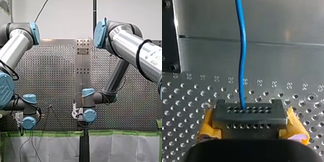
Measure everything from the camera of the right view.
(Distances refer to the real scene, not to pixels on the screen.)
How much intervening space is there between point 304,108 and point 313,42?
91 mm

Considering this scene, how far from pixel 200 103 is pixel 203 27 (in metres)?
0.11

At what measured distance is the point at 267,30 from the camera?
258mm

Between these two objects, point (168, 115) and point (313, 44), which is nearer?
point (313, 44)

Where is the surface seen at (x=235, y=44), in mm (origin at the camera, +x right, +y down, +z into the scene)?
(-9, -47, 271)

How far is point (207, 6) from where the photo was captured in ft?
0.85

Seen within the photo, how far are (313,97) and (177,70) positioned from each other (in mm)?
189

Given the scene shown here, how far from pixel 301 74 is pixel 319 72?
0.071 ft

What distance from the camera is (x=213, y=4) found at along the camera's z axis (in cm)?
25.7

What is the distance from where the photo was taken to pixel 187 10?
10.41 inches

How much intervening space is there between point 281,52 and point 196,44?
0.11 metres

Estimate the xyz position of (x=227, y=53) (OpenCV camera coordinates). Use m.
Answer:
(-0.020, -0.036, 0.278)

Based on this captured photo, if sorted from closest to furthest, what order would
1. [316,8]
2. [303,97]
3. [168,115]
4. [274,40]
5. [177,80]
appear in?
[316,8]
[274,40]
[303,97]
[177,80]
[168,115]

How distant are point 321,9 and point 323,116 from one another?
141 mm

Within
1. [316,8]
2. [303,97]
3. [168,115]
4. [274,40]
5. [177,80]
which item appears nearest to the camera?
[316,8]

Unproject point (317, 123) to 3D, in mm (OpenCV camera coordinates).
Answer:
(105, 60, 296)

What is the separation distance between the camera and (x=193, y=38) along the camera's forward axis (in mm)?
278

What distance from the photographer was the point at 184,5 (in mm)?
263

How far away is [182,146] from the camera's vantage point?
13.96 inches

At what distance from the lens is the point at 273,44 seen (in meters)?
0.26

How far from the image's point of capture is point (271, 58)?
0.890 ft

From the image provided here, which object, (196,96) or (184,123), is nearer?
(196,96)

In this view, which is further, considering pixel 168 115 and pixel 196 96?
pixel 168 115
